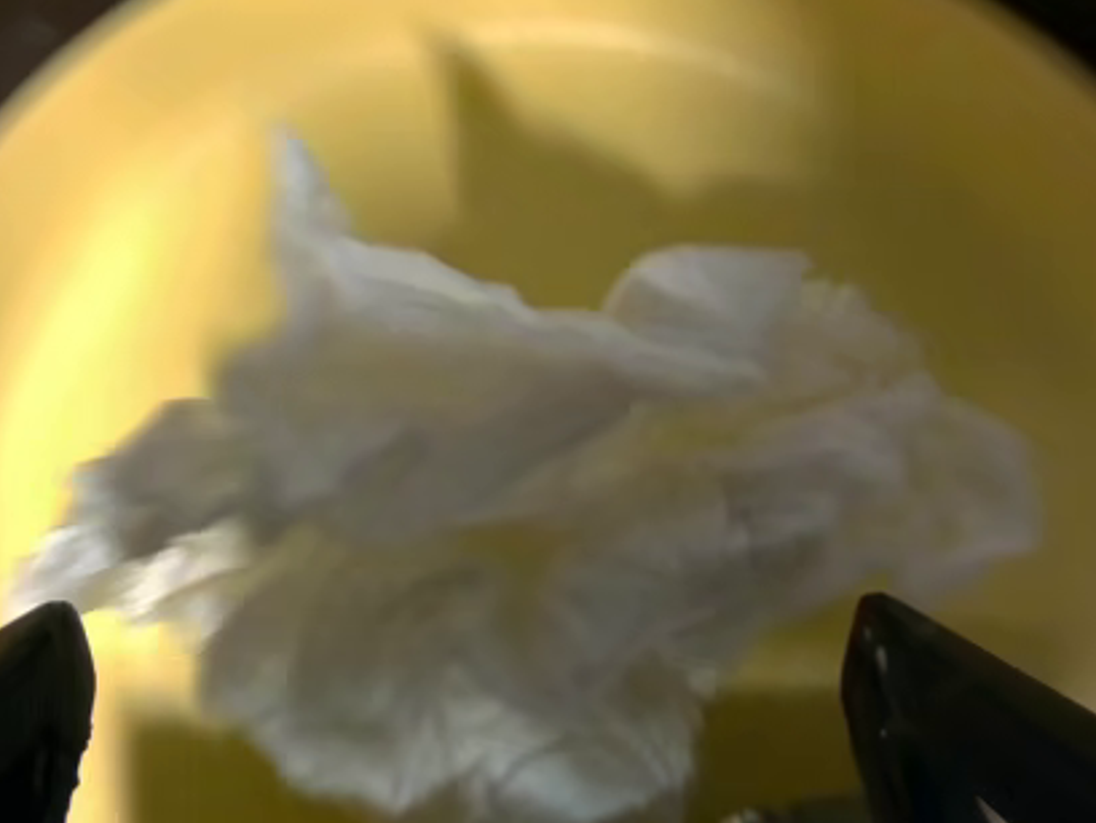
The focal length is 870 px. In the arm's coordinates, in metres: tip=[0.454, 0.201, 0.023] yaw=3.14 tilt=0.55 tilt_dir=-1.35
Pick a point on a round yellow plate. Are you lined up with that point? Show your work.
Round yellow plate: at (593, 73)
Where the gripper would land: (464, 652)
Offset right in the picture ≈ 0.017 m
Offset up in the picture ≈ 0.078 m
Picture right, in the arm's axes = (cos(yaw), sin(yaw)) = (cos(3.14), sin(3.14)) = (-1.000, 0.002)
Picture up, in the arm's axes = (-sin(yaw), cos(yaw)) = (-0.002, -1.000)
Move = offset right × picture right + offset up × picture up = 0.017 × (-1.000, 0.002) + 0.078 × (-0.002, -1.000) = (-0.017, -0.078) m
Goal = tip + move = (0.454, 0.201) + (-0.017, -0.078) = (0.437, 0.123) m
Length of the move = √((-0.017)² + (-0.078)²) = 0.080 m
Lined up (within 0.02 m)? 0.080 ≥ 0.02, so no
